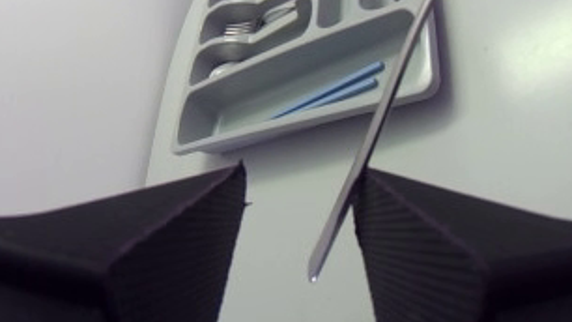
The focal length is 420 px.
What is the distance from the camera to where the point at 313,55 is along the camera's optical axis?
0.419m

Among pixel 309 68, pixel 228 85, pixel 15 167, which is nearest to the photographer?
pixel 309 68

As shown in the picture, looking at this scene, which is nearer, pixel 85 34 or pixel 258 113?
pixel 258 113

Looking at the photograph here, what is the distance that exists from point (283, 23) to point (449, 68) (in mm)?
231

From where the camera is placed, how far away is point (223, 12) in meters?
0.576

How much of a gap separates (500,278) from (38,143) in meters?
0.715

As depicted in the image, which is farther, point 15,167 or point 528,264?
point 15,167

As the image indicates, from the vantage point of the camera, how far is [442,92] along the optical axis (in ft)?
1.057

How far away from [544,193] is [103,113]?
68.6 cm

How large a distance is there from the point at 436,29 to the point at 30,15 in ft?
2.196

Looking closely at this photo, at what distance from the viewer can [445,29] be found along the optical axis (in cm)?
33.2

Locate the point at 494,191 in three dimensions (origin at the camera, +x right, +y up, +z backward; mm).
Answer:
(143, -27, -270)

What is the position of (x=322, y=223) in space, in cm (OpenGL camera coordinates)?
(3.3, -5.8, -38.7)

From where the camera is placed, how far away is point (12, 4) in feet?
1.968

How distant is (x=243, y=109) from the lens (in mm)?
537

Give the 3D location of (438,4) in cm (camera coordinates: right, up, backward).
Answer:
(13.8, 13.5, -34.3)

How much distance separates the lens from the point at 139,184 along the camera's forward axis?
2.398 ft

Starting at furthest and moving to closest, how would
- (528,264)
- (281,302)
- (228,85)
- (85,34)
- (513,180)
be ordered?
(85,34) > (228,85) > (281,302) > (513,180) > (528,264)

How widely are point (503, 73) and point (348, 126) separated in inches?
6.11

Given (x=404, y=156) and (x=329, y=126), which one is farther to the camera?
(x=329, y=126)

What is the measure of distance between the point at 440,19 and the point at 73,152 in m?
0.598

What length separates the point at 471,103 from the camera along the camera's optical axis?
0.981ft

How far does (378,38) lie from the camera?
0.372m
